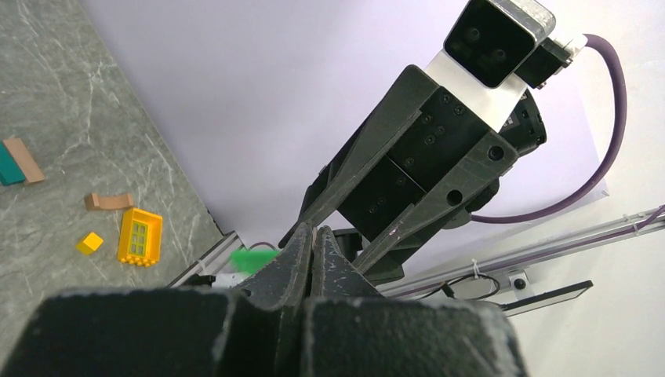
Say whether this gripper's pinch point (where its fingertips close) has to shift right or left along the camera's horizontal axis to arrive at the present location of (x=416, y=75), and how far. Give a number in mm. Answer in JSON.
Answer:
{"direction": "right", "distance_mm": 53}

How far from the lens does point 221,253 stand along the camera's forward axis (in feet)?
2.787

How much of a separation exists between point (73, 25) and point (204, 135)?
0.348 metres

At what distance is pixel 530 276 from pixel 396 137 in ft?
3.028

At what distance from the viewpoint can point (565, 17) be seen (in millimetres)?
669

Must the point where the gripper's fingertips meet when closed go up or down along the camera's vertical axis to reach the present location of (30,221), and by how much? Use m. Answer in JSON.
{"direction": "down", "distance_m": 0.031}

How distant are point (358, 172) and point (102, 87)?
786 millimetres

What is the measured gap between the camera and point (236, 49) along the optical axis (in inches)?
29.82

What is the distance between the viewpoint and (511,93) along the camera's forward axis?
200mm

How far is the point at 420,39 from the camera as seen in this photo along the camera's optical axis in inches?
26.81

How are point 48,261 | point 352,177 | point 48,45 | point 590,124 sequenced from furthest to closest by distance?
point 590,124 → point 48,45 → point 48,261 → point 352,177

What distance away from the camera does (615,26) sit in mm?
660

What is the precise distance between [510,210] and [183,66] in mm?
847

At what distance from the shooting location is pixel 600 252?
0.846m

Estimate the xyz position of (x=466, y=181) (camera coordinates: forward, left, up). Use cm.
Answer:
(18.2, -7.3, 0.5)

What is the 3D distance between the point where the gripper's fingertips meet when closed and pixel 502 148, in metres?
0.111

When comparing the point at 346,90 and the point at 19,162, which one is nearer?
the point at 19,162

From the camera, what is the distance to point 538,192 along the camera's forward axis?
77.4 cm

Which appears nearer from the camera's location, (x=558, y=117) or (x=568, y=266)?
(x=558, y=117)

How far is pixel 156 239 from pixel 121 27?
0.520 meters

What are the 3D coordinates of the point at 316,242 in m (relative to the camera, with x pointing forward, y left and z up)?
(0.119, 0.005, -0.018)

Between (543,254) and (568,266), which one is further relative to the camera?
(568,266)

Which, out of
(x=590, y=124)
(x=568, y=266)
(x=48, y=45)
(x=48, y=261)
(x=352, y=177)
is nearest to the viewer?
(x=352, y=177)

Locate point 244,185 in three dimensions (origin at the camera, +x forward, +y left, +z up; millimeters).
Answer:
(870, 224, 13)

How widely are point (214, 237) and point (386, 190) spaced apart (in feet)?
2.396

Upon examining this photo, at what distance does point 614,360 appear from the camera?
94.8 centimetres

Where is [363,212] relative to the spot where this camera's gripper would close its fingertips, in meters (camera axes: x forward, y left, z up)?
(0.075, -0.027, 0.003)
